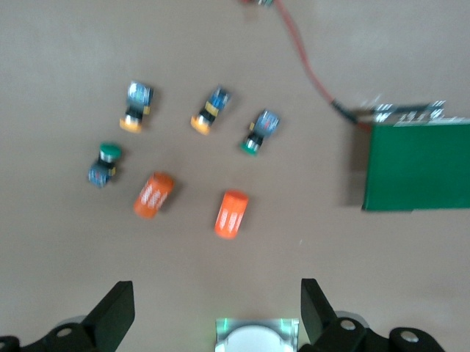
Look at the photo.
How do I reposition the tool tip sideways and up or down so it's aimed at the yellow caps @ (136, 108), in cm?
Shift 16.4 centimeters to the left and 15.5 centimeters up.
which direction should the robot hand go, and how much, to face the green caps @ (105, 163) straight on
I need it in cm.
You'd go 23.4 centimeters to the left and 5.9 centimeters up.
How far away along the pointing direction is the green caps @ (105, 163) from the gripper fingertips, in cm?
36.5 centimeters forward.
Determine if the end effector, advanced 17 centimeters along its pointing direction, would still be short of the yellow caps @ (136, 108). (Y/N)
Y.
